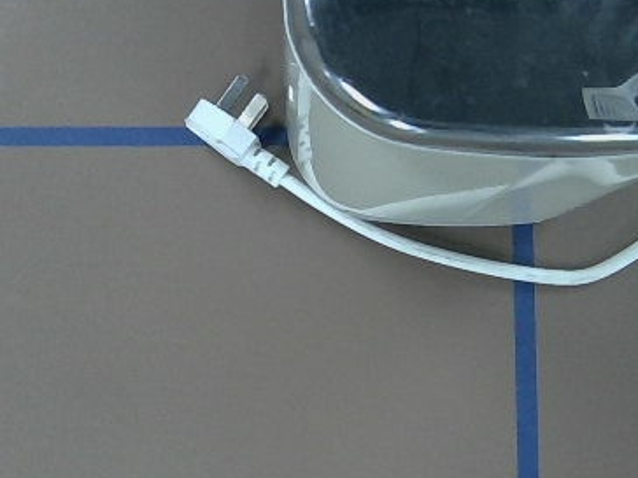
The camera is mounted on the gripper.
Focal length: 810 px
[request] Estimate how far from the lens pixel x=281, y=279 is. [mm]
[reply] 396 millimeters.
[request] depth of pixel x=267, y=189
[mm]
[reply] 401 millimeters.
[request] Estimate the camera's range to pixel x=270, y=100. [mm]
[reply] 406 millimeters.
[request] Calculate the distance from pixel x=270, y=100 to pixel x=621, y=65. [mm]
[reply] 211 millimeters.
